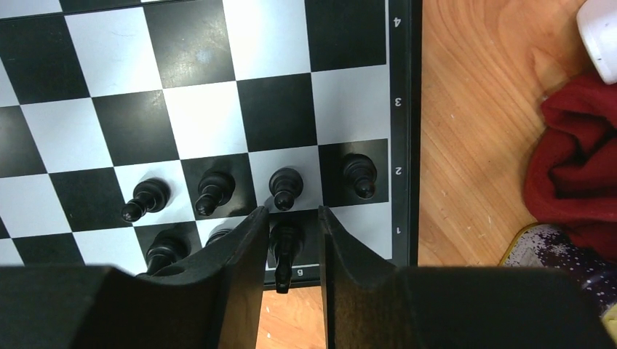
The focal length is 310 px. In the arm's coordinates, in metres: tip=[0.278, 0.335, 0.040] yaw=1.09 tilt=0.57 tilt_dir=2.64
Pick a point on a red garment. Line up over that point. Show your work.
Red garment: pixel (570, 182)
Spot straight below the gripper: (293, 211)
Gap right in the image ≈ 0.123 m
Gap up in the image ≈ 0.018 m
Image right, in the arm's axes = (cos(yaw), sin(yaw)) = (cos(1.09), sin(1.09)) = (0.462, 0.887)
Image up, in the arm's axes = (-sin(yaw), cos(yaw)) = (-0.887, 0.462)
Move = gap right × image right + gap up × image up = 0.123 × (0.462, 0.887) + 0.018 × (-0.887, 0.462) = (0.041, 0.117) m
Goal = tip + move = (0.278, 0.335) + (0.041, 0.117) = (0.319, 0.452) m
Length of the move = √(0.041² + 0.117²) = 0.124 m
Lined up before moving (within 0.02 m)? 0.124 ≥ 0.02, so no
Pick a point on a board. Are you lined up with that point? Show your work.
Board: pixel (166, 90)
Spot straight below the gripper: (293, 211)
Gap right in the image ≈ -0.053 m
Gap up in the image ≈ 0.056 m
Image right, in the arm's axes = (cos(yaw), sin(yaw)) = (cos(1.09), sin(1.09)) = (0.462, 0.887)
Image up, in the arm's axes = (-sin(yaw), cos(yaw)) = (-0.887, 0.462)
Move = gap right × image right + gap up × image up = -0.053 × (0.462, 0.887) + 0.056 × (-0.887, 0.462) = (-0.074, -0.021) m
Goal = tip + move = (0.278, 0.335) + (-0.074, -0.021) = (0.204, 0.314) m
Length of the move = √((-0.074)² + (-0.021)²) = 0.077 m
Lined up (within 0.02 m)? 0.077 ≥ 0.02, so no
